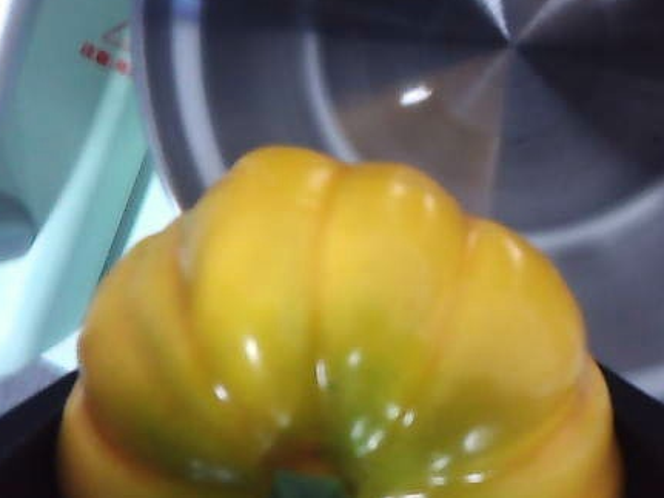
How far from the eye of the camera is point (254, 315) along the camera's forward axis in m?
0.080

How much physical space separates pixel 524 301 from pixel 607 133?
13.9cm

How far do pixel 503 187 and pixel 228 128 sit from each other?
9.9 centimetres

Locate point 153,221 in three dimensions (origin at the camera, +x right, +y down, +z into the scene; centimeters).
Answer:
(-6.0, -0.9, 23.4)

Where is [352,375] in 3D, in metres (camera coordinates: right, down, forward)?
(0.002, 0.014, 0.079)

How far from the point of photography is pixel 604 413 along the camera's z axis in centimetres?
9.3

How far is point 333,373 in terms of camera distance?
0.079 m

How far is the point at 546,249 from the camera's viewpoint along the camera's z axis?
20.9 centimetres

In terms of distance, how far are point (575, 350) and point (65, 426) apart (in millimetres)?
66

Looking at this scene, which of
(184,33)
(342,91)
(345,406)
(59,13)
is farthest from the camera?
(342,91)

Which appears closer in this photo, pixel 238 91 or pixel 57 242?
pixel 238 91

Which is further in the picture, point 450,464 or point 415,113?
point 415,113

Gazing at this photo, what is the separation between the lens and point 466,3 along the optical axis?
0.650 ft

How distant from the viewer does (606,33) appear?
0.645 feet

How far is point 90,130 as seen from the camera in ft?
0.645

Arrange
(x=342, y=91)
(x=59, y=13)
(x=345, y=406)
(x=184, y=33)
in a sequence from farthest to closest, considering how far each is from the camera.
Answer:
(x=342, y=91)
(x=59, y=13)
(x=184, y=33)
(x=345, y=406)

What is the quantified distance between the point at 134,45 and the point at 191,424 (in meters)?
0.083

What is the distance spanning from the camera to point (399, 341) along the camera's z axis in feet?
0.261

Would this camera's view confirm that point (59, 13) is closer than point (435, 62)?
Yes

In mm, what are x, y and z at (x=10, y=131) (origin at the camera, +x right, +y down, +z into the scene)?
(-82, -30, 175)

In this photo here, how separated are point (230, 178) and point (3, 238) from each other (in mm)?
123

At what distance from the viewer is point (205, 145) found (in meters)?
0.144
